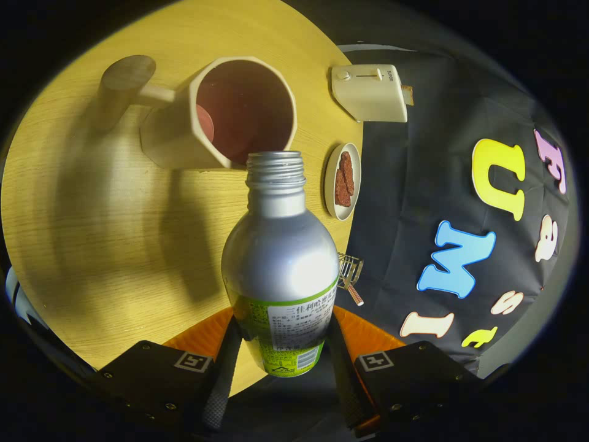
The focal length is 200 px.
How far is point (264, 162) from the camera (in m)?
0.080
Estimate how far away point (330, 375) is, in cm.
61.2
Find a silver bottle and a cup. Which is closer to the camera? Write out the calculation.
Silver bottle: pixel (280, 258), depth ≈ 8.1 cm
Cup: pixel (220, 116), depth ≈ 15.7 cm
Compare the depths: 8.1 < 15.7
Answer: silver bottle
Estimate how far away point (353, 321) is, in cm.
11.4
